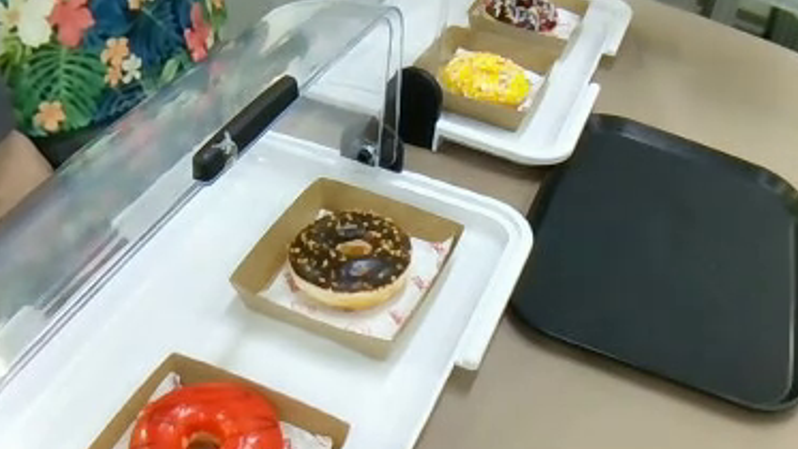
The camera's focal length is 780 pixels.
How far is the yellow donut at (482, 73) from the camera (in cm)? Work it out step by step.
True size ≈ 9.2 cm
Opposite edges: (444, 68), (530, 85)
Size in pixels = √((530 − 444)² + (85 − 68)²) = 88 px
Distance = focal length × true size / size in pixels = 780 × 9.2 / 88 = 81.5 cm
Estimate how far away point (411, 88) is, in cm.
69.4
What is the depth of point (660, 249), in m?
0.661
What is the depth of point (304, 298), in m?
0.570
